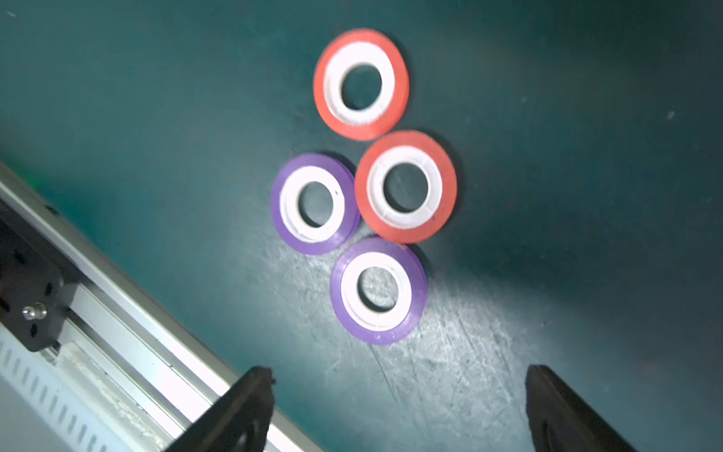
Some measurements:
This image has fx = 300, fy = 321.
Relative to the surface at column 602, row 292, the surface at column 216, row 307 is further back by 72 mm.
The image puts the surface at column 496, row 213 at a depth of 151 mm.
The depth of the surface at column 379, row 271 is 174 mm.
